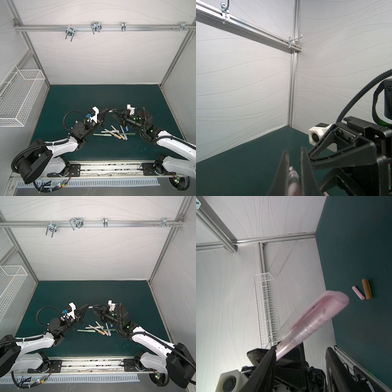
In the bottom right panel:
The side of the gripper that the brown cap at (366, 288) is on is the right.
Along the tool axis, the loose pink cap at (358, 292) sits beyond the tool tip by 27 cm.
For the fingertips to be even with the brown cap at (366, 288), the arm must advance 23 cm.
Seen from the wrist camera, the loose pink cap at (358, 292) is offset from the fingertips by 20 cm to the right.
